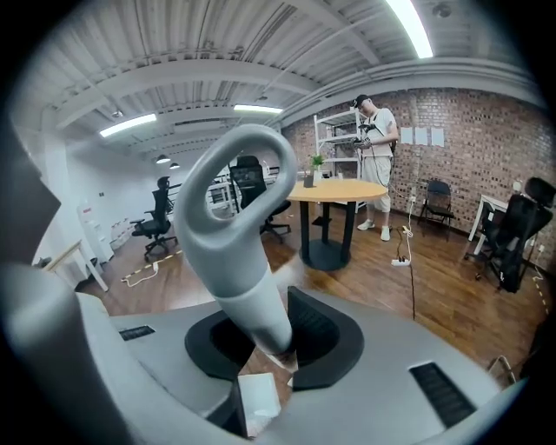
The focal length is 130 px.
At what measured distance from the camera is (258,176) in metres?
2.303

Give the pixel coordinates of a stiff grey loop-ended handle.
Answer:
(232, 217)

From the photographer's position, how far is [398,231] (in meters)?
1.972

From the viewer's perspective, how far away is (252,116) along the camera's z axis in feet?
15.186

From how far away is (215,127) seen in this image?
4.675 m

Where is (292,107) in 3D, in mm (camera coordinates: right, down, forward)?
(518, -3928, 3690)

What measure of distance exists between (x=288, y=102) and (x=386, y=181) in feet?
15.536

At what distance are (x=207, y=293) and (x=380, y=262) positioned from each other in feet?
7.173

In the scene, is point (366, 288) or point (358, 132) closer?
point (366, 288)

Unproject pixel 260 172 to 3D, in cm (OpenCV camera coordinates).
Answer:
(-31.5, -89.2, 232.2)

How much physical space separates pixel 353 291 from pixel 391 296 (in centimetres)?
41.2

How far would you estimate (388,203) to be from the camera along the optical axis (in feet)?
5.751

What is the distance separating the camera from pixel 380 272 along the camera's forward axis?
1280 mm

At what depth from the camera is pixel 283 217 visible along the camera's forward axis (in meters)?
3.159

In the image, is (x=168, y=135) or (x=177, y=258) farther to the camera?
(x=168, y=135)

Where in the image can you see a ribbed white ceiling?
[174, 51]

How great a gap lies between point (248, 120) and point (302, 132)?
2661mm

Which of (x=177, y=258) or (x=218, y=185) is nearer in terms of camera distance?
(x=177, y=258)

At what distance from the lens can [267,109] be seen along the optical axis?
10.819ft
